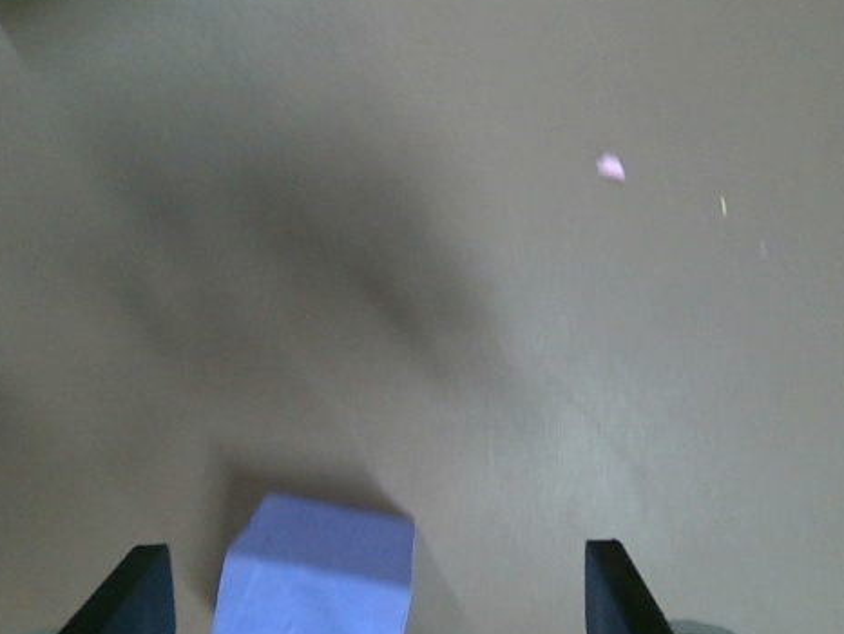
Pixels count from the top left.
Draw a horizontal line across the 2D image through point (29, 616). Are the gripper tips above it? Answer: Yes.
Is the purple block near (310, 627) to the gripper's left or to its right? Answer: The side of the gripper that the purple block near (310, 627) is on is the left.
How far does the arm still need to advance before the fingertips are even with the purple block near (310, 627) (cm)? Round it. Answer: The purple block near (310, 627) lies ahead of the gripper tips, along the gripper axis, by 5cm.
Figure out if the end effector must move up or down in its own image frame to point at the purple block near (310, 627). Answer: Aiming the end effector at the purple block near (310, 627) requires, in the camera image, a move down.
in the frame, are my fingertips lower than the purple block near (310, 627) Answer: No.
